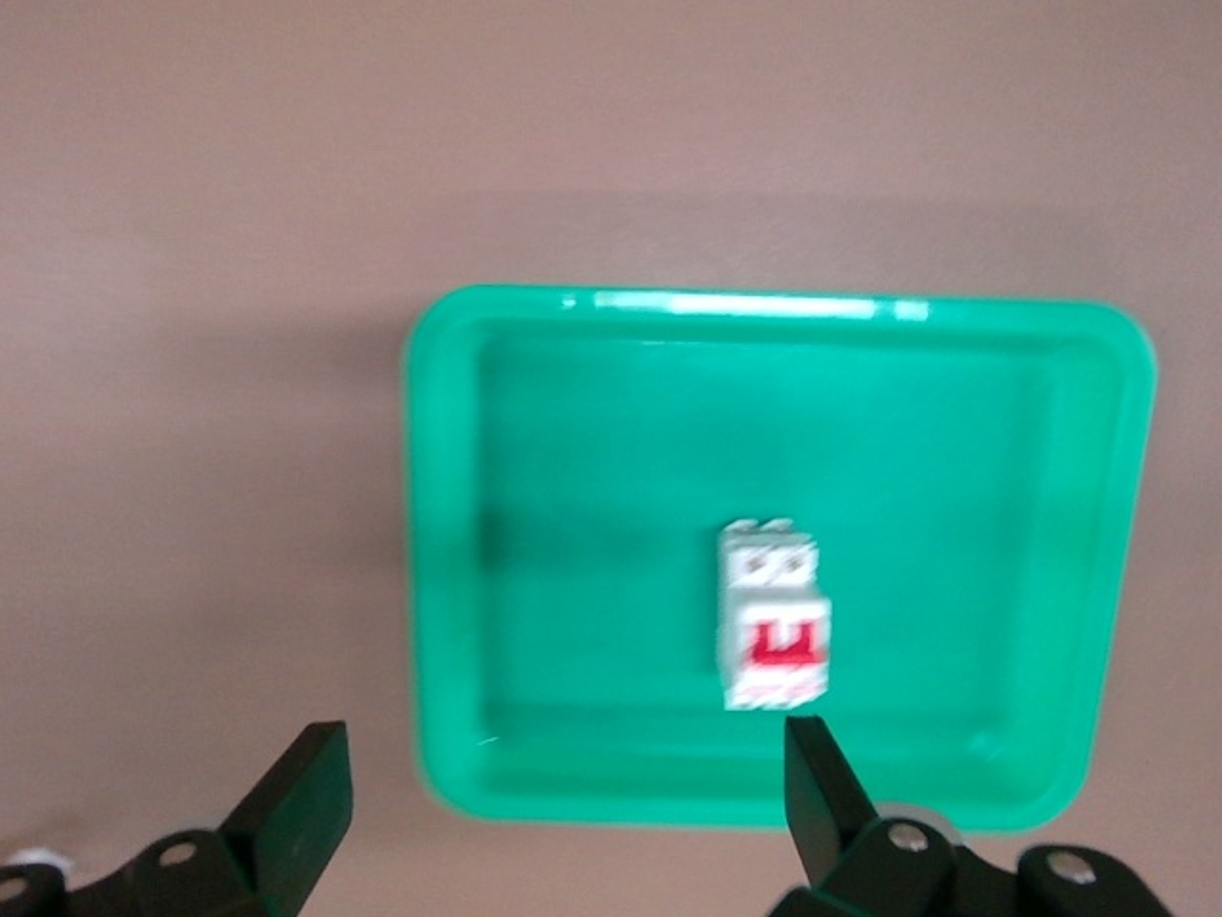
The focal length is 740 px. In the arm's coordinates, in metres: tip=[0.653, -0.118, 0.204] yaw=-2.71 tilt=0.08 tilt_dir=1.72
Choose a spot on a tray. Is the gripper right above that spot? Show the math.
Tray: pixel (571, 478)
Going straight down, the gripper lands at: (598, 503)
Error right in the image ≈ -0.014 m
Error up in the image ≈ 0.013 m
Image right, in the arm's axes = (cos(yaw), sin(yaw)) = (cos(-2.71), sin(-2.71)) = (-0.908, -0.418)
Image up, in the arm's axes = (-sin(yaw), cos(yaw)) = (0.418, -0.908)
Move = error right × image right + error up × image up = -0.014 × (-0.908, -0.418) + 0.013 × (0.418, -0.908) = (0.018, -0.006) m
Goal = tip + move = (0.653, -0.118) + (0.018, -0.006) = (0.671, -0.124) m
Length of the move = √(0.018² + (-0.006)²) = 0.019 m
Lined up (within 0.02 m)? 0.019 < 0.02, so yes
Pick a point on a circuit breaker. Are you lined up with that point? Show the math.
Circuit breaker: pixel (774, 618)
Going straight down, the gripper lands at: (598, 503)
Error right in the image ≈ 0.074 m
Error up in the image ≈ -0.034 m
Image right, in the arm's axes = (cos(yaw), sin(yaw)) = (cos(-2.71), sin(-2.71)) = (-0.908, -0.418)
Image up, in the arm's axes = (-sin(yaw), cos(yaw)) = (0.418, -0.908)
Move = error right × image right + error up × image up = 0.074 × (-0.908, -0.418) + (-0.034) × (0.418, -0.908) = (-0.081, 0.000) m
Goal = tip + move = (0.653, -0.118) + (-0.081, 0.000) = (0.572, -0.118) m
Length of the move = √((-0.081)² + 0.000²) = 0.081 m
Lined up (within 0.02 m)? 0.081 ≥ 0.02, so no
